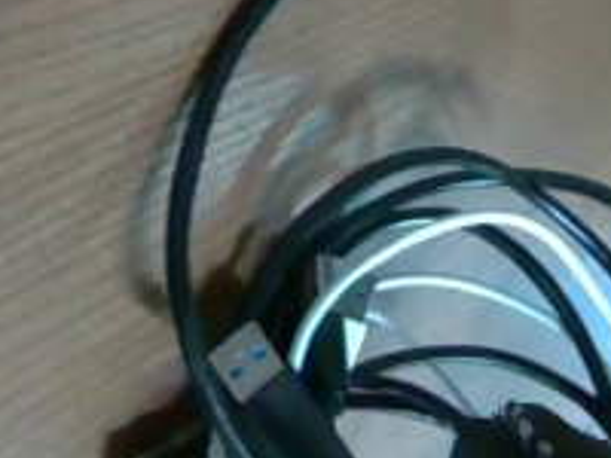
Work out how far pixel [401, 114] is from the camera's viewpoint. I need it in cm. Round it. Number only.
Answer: 25
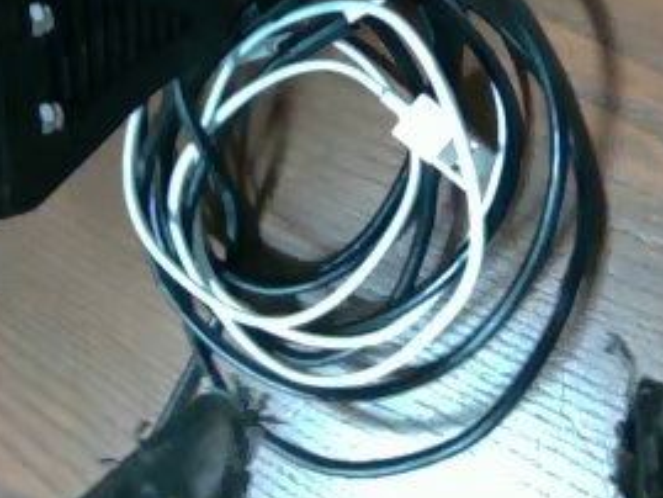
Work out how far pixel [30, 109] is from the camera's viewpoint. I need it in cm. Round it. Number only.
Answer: 17
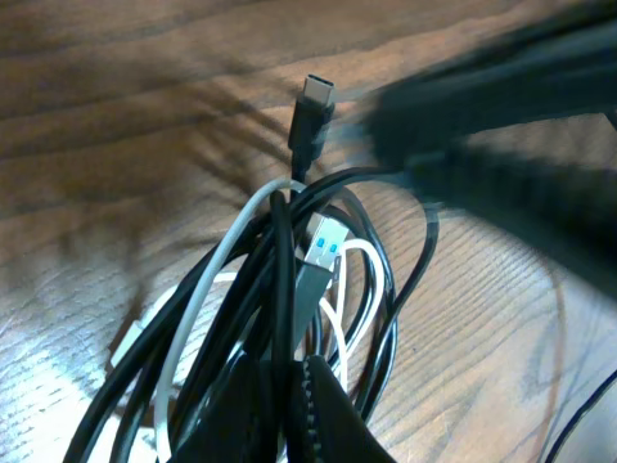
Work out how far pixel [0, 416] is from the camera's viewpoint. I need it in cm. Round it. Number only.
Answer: 13
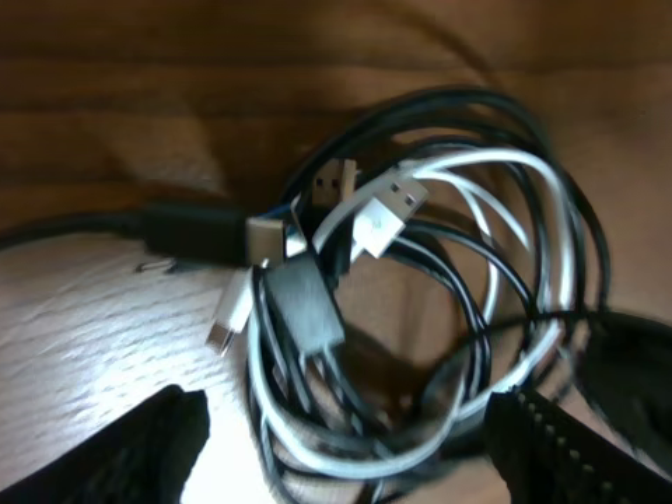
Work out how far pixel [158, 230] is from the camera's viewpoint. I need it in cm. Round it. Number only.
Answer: 12
